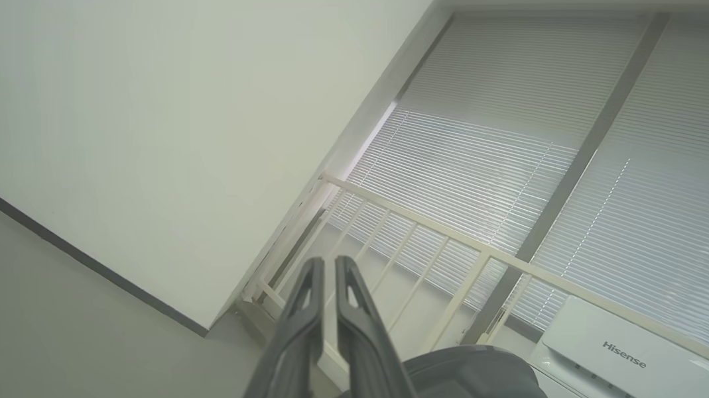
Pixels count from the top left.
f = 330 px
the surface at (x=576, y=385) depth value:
44.5 cm.
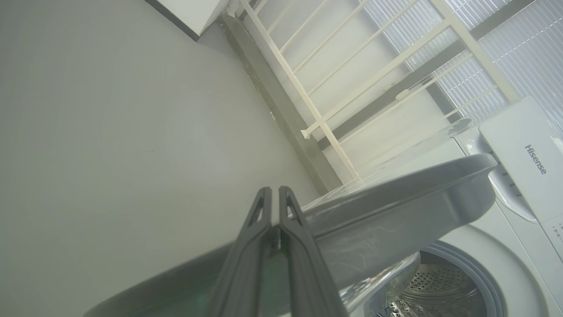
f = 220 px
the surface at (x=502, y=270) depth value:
39.8 cm.
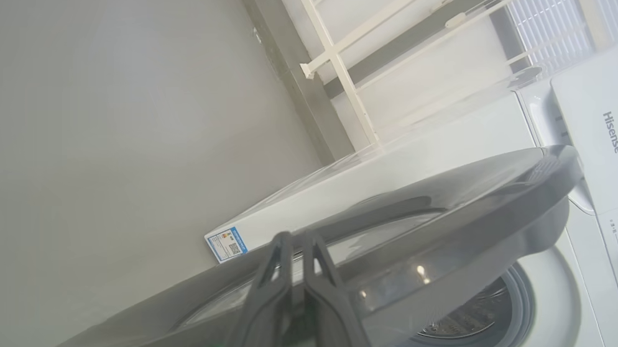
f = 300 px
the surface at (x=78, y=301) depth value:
48.4 cm.
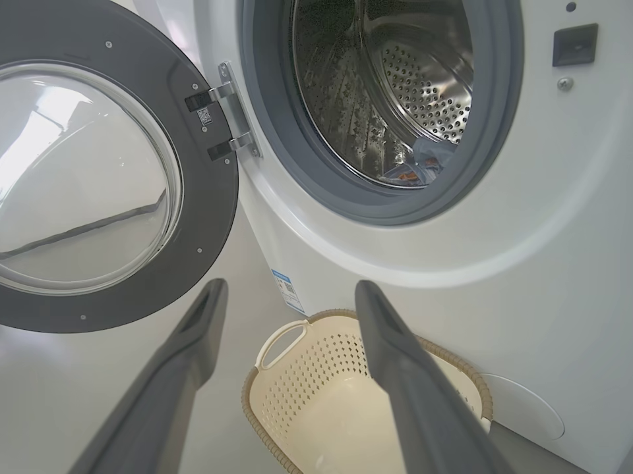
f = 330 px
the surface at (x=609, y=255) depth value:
24.9 cm.
